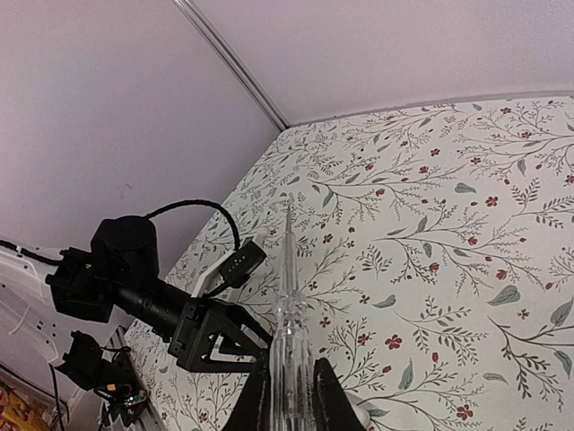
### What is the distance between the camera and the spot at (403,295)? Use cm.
30.9 centimeters or so.

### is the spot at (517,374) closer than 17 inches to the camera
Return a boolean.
true

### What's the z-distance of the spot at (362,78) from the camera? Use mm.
The spot at (362,78) sits about 602 millimeters away.

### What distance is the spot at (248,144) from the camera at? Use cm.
Approximately 85.9 centimeters.

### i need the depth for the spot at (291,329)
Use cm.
I'd say 9.7 centimeters.

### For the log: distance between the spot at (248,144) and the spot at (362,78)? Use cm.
Straight line: 38.6 centimeters.

